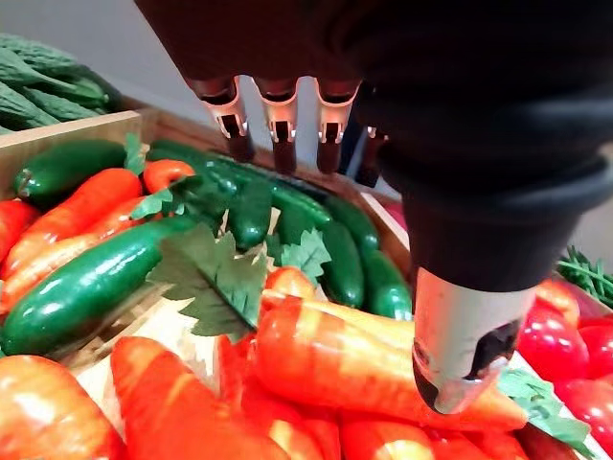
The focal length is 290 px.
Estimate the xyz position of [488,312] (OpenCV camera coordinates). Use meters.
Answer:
(0.039, 0.017, 0.066)

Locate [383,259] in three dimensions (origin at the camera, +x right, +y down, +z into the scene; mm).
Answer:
(73, 22, 305)

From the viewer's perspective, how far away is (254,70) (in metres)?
0.085

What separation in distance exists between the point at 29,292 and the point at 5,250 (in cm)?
7.0

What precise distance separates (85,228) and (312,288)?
0.175m

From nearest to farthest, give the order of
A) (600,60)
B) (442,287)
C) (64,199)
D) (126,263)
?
(600,60), (442,287), (126,263), (64,199)

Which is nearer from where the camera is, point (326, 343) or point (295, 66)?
point (295, 66)

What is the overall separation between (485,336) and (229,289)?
0.351ft

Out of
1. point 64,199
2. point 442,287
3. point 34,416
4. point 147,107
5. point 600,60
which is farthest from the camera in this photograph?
point 147,107

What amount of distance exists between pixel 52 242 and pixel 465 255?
0.245 m

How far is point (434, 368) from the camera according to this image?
0.080m

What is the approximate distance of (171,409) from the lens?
10.5 cm

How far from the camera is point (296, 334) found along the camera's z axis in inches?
5.33

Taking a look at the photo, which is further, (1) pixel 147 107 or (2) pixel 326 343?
(1) pixel 147 107

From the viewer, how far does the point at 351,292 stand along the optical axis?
9.78 inches

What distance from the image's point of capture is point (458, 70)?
0.045m

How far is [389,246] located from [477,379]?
11.00 inches

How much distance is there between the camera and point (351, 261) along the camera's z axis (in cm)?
28.1

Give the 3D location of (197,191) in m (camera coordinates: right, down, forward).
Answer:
(-0.107, -0.043, 0.265)

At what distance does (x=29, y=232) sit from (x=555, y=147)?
0.273 metres

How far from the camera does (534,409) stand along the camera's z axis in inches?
6.81

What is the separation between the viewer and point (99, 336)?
0.545 ft
